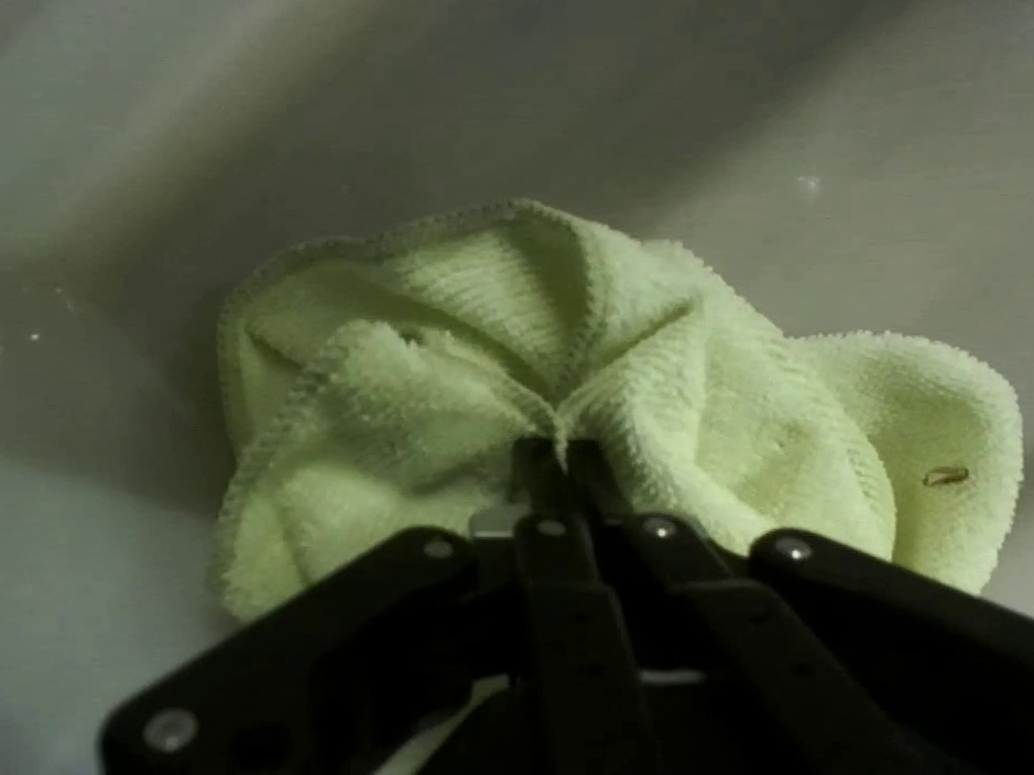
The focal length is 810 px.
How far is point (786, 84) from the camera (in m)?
0.188
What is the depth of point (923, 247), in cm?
19.8
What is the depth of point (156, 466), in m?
0.194
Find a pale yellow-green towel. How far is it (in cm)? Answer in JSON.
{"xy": [485, 327], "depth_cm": 16.6}
